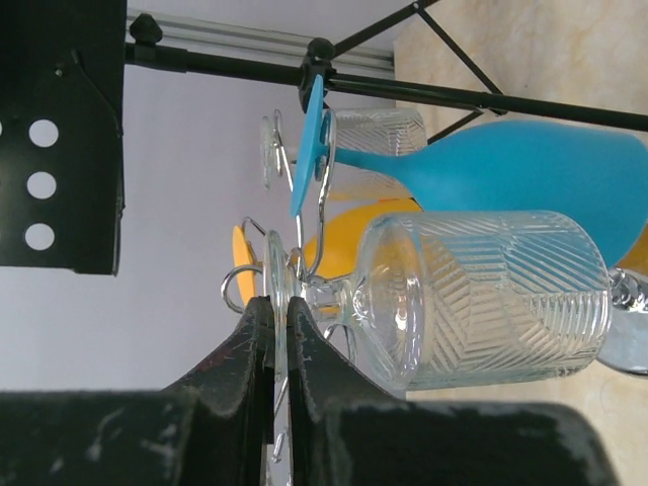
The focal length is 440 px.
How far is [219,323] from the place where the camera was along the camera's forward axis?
28.55 inches

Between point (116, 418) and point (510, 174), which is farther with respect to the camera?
point (510, 174)

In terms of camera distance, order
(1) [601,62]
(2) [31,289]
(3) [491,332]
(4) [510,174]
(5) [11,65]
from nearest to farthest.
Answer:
(3) [491,332], (4) [510,174], (5) [11,65], (1) [601,62], (2) [31,289]

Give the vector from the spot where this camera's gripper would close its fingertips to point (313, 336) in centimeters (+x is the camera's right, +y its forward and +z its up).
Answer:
(1.2, -4.3, -0.1)

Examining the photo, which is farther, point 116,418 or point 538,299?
point 538,299

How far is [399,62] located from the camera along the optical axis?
82.1 centimetres

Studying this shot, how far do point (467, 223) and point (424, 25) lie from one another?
0.69 m

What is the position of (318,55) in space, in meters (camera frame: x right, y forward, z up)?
(-0.006, 0.434, 0.186)

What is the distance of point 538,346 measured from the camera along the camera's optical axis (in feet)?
0.48

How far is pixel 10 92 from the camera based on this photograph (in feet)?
1.09

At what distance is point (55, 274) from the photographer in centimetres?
64.6

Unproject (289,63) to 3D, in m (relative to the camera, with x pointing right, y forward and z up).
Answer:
(-0.067, 0.823, 0.339)

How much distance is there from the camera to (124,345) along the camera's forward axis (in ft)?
2.20

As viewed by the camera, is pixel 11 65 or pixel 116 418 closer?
pixel 116 418

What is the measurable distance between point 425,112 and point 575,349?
64.2cm

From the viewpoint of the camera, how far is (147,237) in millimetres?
701

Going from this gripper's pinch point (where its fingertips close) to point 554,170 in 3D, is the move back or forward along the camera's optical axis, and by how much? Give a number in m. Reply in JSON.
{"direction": "forward", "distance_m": 0.066}

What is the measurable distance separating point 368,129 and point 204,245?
0.49 m

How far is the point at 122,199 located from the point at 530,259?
30.9cm

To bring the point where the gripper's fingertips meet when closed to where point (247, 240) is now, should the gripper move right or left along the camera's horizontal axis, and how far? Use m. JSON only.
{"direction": "left", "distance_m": 0.049}

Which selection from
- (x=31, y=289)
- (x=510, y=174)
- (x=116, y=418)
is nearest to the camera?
(x=116, y=418)

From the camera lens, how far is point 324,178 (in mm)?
201

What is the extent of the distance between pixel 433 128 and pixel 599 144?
50.2 centimetres

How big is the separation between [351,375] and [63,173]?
0.35 m

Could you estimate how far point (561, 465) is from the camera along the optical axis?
0.104 feet

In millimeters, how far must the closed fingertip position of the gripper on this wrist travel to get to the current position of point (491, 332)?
68

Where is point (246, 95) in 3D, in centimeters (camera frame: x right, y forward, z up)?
(-14.2, 78.9, 26.8)
